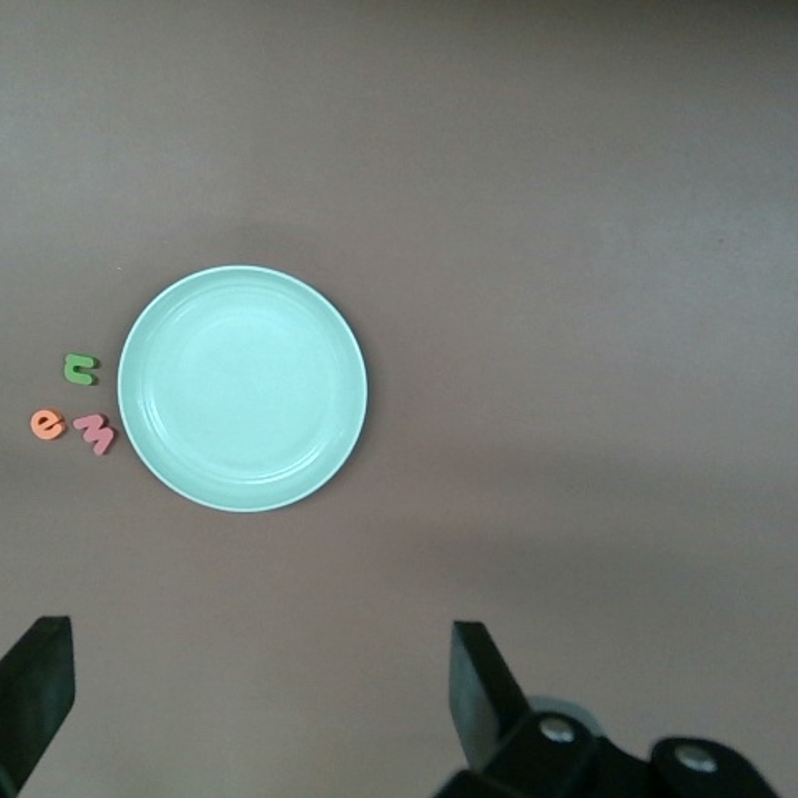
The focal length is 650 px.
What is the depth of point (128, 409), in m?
0.520
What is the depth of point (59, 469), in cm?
55.8
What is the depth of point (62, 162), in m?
0.511
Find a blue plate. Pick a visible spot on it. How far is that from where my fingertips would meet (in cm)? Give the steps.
Where the fingertips would meet: pixel (267, 635), depth ≈ 16.4 cm
Blue plate: pixel (241, 374), depth ≈ 52.8 cm
Ahead = object depth − fingertip depth = 52.8 − 16.4 = 36.4 cm
Right of the fingertips ≈ -4.5 cm
Down from the fingertips ≈ -8.1 cm
Straight-line distance = √(ahead² + right² + down²) = √(36.4² + (-4.5)² + (-8.1)²) = 37.6 cm
